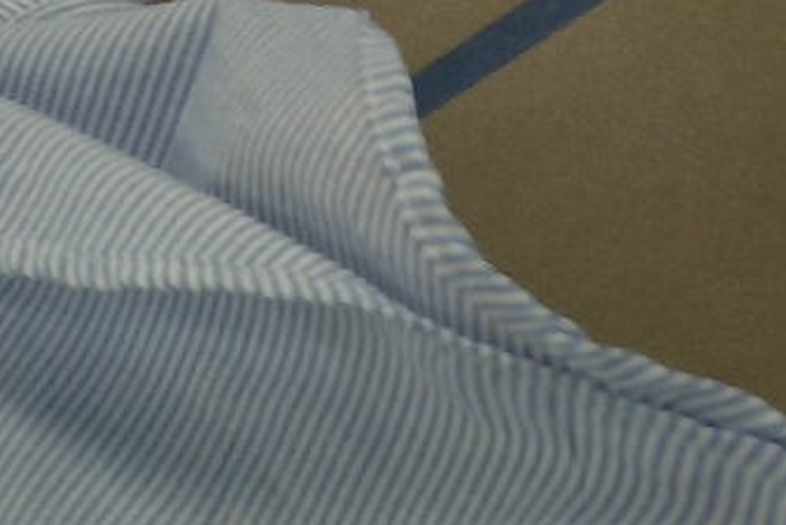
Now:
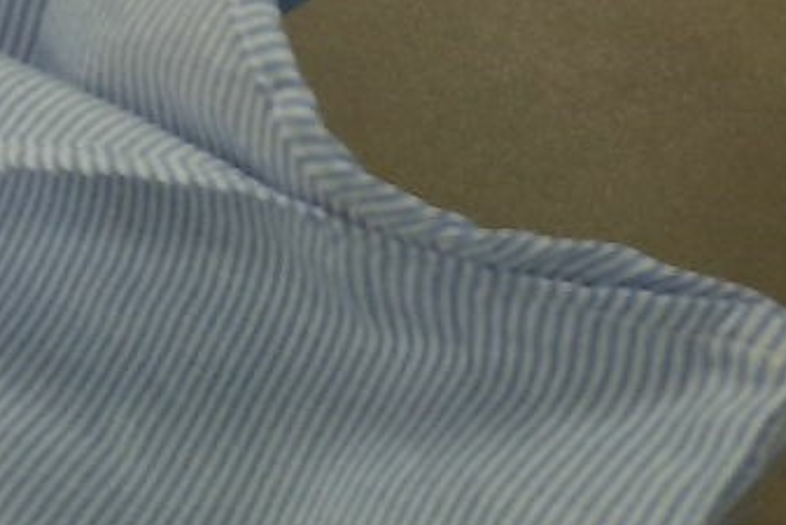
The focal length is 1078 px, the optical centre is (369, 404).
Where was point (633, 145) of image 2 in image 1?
[774, 264]
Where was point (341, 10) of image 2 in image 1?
[481, 112]
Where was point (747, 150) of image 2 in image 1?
out of view
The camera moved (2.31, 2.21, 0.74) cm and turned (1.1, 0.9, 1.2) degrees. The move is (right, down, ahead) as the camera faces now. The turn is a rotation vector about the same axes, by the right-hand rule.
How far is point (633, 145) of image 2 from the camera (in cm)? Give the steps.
In image 1: (774, 264)
Lens distortion: small
Corrected for the turn = (774, 264) rotated by (-1.1, -0.9, -1.2) degrees = (751, 278)
Disparity in y = 278 - 145 = 133 px
Pixels from centre = 278 - 404 = -126 px
Depth = (focal length · move down - pixels from centre · move ahead) / disparity = (1078 · 2.21 - (-126) · 0.74) / 133 = (2382.38 - (-93.24)) / 133 = 2475.62 / 133 = 18.6 cm
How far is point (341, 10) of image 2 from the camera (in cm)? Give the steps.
In image 1: (481, 112)
Lens distortion: small
Corrected for the turn = (481, 112) rotated by (-1.1, -0.9, -1.2) degrees = (458, 132)
Disparity in y = 132 - 10 = 122 px
Pixels from centre = 132 - 404 = -272 px
Depth = (focal length · move down - pixels from centre · move ahead) / disparity = (1078 · 2.21 - (-272) · 0.74) / 122 = (2382.38 - (-201.28)) / 122 = 2583.66 / 122 = 21.2 cm
